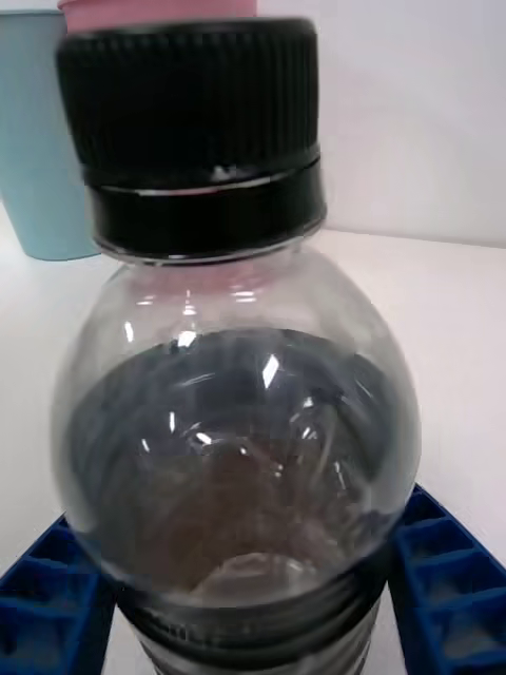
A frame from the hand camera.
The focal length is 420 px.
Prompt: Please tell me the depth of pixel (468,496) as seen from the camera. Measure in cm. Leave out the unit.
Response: 19.0

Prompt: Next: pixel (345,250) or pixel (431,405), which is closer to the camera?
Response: pixel (431,405)

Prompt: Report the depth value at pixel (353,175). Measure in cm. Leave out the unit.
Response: 43.9

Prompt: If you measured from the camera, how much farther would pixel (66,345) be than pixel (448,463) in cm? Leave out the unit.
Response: 11.4

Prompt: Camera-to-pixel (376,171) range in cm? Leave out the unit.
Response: 42.7

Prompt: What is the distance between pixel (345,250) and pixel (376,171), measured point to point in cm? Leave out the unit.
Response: 9.0

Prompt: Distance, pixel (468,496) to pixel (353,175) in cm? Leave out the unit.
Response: 35.2

